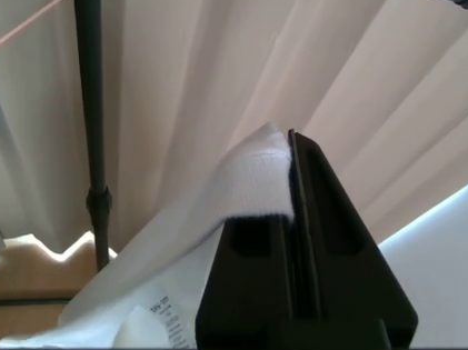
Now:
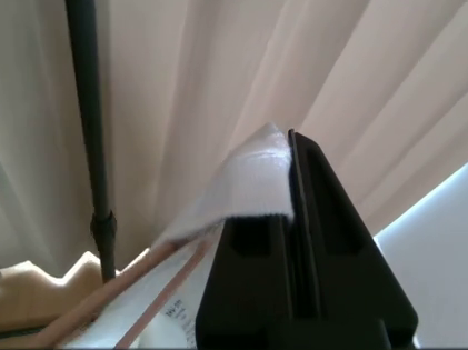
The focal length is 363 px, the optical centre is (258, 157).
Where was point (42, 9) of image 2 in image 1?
out of view
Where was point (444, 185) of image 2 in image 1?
[447, 201]
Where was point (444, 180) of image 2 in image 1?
[448, 197]
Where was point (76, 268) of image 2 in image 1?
[76, 246]
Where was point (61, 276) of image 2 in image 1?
[61, 252]
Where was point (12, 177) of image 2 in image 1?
[22, 149]
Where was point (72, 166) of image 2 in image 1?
[80, 145]
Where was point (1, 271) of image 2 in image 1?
[5, 241]
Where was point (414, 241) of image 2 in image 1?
[412, 256]
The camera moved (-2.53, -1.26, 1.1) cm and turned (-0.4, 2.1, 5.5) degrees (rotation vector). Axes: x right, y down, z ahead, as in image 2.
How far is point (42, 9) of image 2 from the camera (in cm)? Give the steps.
Same point in image 1: out of view, so can't triangulate
Estimated depth ≈ 51.8 cm
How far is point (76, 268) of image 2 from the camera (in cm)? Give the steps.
Same point in image 1: (76, 246)
Lens distortion: small
Without the rotation = (76, 246) rotated by (0.4, -2.1, -5.5) degrees = (69, 263)
Disparity in x = 69 − 76 = -7 px, too small to triangulate
Estimated depth ≈ 117.8 cm
